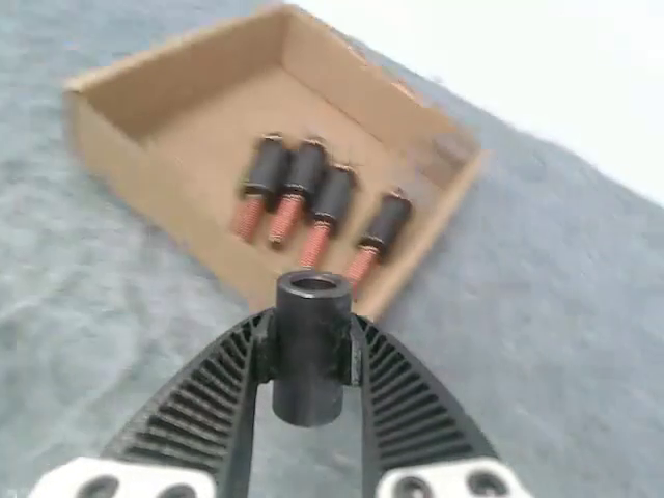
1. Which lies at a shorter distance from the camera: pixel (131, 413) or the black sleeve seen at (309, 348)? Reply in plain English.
The nearer to the camera, of pixel (131, 413) and the black sleeve seen at (309, 348), is the black sleeve seen at (309, 348).
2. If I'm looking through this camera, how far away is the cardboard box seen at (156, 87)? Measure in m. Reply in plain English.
Looking through the camera, the cardboard box seen at (156, 87) is about 0.243 m away.
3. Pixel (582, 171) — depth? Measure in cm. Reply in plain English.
Measured from the camera, pixel (582, 171) is 38.8 cm away.
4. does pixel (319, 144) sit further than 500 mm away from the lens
nope
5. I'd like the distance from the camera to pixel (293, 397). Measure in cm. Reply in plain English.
Pixel (293, 397) sits 11.7 cm from the camera.
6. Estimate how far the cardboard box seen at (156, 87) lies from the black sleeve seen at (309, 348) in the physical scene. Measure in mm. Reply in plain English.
Measured point to point, the black sleeve seen at (309, 348) and the cardboard box seen at (156, 87) are 192 mm apart.
